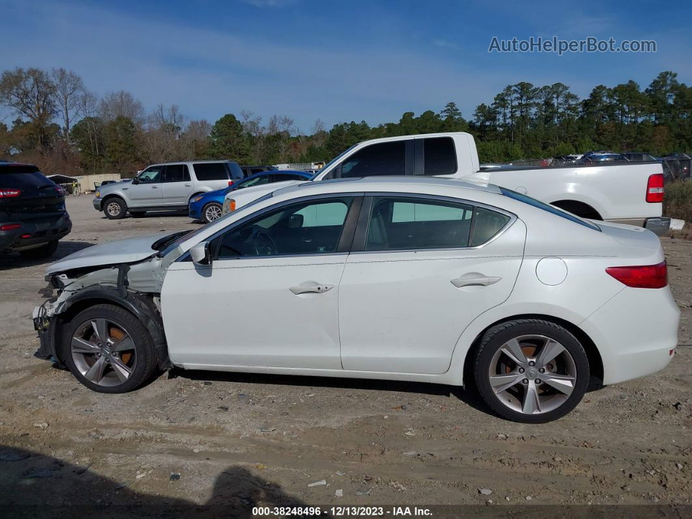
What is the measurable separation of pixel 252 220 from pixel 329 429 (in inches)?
63.6

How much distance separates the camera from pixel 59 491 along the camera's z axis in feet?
10.9

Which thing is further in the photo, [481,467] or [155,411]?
[155,411]

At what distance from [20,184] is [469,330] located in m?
8.51

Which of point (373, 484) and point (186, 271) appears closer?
point (373, 484)

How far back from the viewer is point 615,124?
75.4 metres

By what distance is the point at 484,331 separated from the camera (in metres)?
3.92

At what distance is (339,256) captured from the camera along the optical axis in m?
4.06

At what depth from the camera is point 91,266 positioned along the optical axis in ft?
15.1

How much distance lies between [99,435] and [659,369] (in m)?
3.89

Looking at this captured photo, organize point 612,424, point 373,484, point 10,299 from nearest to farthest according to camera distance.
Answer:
point 373,484
point 612,424
point 10,299

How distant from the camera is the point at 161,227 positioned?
54.9 feet

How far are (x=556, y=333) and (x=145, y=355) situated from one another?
3.03 meters

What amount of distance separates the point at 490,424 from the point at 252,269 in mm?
2027

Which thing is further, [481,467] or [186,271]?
[186,271]

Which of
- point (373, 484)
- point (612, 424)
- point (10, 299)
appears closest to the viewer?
point (373, 484)

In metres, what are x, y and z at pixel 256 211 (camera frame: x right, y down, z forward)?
(-0.67, -0.36, 4.27)

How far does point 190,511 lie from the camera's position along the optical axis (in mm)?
3109

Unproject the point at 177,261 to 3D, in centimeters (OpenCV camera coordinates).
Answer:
(-127, 1, 431)

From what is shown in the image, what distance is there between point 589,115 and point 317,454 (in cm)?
8550

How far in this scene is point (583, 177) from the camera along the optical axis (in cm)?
790

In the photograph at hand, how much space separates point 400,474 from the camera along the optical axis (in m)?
3.45

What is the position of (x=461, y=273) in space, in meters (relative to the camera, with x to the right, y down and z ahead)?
(0.78, 0.09, 3.86)
